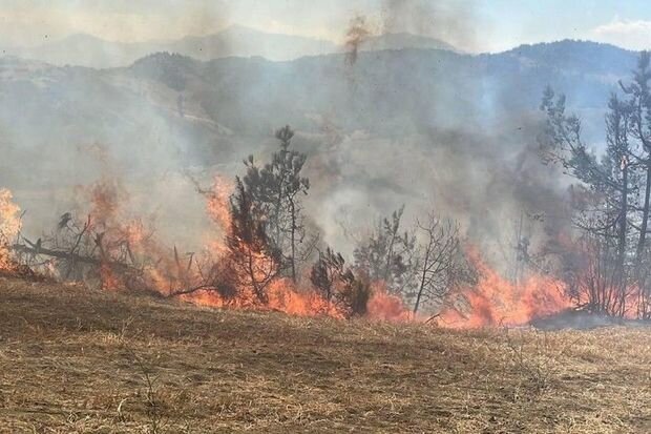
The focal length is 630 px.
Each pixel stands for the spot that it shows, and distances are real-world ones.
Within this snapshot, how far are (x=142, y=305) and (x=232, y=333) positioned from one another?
3.46 meters

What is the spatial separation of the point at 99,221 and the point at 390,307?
42.3 ft

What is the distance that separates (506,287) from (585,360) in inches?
712

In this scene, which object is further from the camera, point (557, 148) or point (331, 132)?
point (331, 132)

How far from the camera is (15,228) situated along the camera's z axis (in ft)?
77.7

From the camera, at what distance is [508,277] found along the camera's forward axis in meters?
39.8

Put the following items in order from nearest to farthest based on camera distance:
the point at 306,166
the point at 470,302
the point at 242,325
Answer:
the point at 242,325 → the point at 470,302 → the point at 306,166

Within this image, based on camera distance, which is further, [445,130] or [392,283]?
[445,130]

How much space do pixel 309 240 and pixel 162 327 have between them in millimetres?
30432

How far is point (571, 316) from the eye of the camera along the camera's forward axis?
25.4 m

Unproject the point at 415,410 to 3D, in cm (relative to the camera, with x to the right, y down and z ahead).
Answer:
(111, 240, 786)

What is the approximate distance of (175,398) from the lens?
7.28m

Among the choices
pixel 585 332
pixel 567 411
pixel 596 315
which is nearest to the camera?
pixel 567 411

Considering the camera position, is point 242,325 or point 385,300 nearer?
point 242,325

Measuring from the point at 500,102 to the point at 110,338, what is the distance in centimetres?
5898

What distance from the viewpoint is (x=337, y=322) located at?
51.6ft

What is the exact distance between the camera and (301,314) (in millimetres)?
17891

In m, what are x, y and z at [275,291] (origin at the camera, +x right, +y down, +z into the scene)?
(-1.81, 2.71, 23.06)

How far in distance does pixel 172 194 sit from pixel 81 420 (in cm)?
3614

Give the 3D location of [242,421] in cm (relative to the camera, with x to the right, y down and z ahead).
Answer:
(-89, 219, 678)

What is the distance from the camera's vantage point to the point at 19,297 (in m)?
13.7

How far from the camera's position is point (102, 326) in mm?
11461

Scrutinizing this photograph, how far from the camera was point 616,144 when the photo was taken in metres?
27.7
